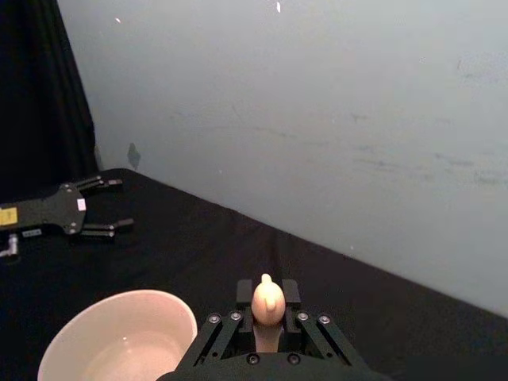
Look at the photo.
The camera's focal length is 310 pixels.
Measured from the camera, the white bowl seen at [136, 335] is 34 cm away.
